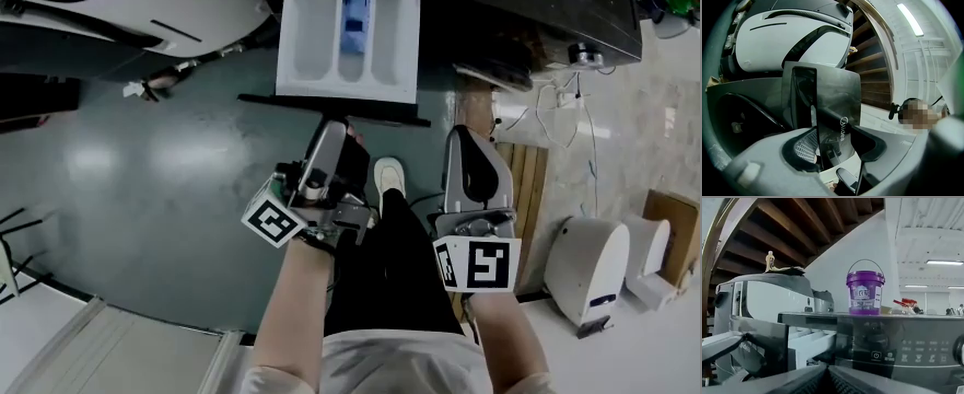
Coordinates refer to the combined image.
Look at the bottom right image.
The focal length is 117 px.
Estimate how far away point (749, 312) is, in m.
0.558
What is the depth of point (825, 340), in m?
0.241
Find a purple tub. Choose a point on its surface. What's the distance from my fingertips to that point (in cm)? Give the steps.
Where the fingertips would meet: at (821, 363), depth ≈ 10.7 cm
Purple tub: at (864, 289), depth ≈ 44.2 cm
Forward = object depth - fingertip depth = 44.2 - 10.7 = 33.5 cm
Right of the fingertips ≈ 14.5 cm
Down from the fingertips ≈ -12.2 cm
Total distance = sqrt(forward^2 + right^2 + down^2) = sqrt(33.5^2 + 14.5^2 + (-12.2)^2) = 38.5 cm
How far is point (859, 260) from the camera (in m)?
1.640
